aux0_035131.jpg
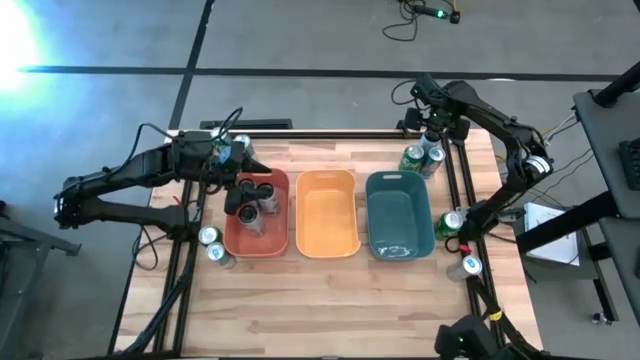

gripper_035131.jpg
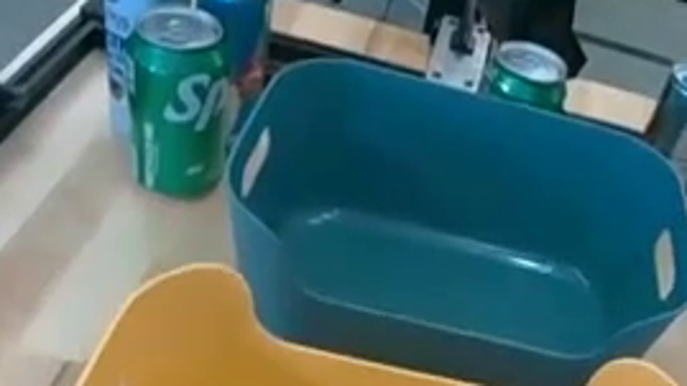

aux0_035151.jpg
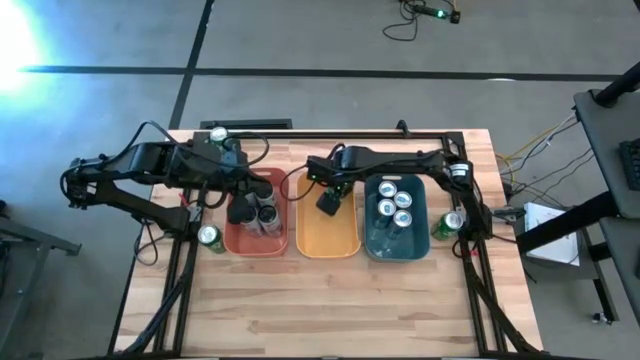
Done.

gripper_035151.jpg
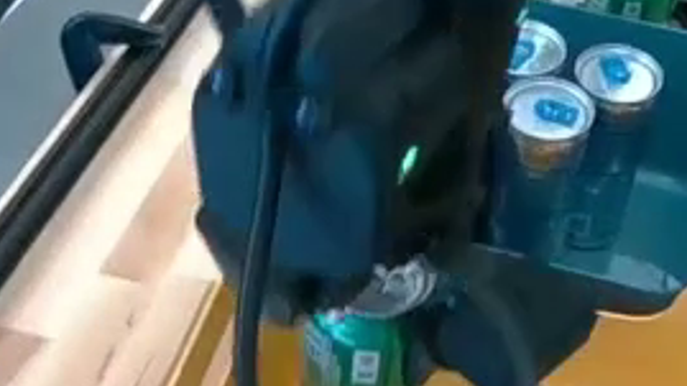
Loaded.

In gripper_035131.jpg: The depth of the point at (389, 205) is 61.6 cm.
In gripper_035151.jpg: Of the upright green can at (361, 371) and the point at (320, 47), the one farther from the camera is the upright green can at (361, 371).
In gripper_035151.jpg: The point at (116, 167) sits 63.6 cm from the camera.
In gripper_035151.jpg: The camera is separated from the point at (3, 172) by 181.6 cm.
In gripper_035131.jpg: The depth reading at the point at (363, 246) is 60.2 cm.
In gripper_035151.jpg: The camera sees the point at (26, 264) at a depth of 57.9 cm.
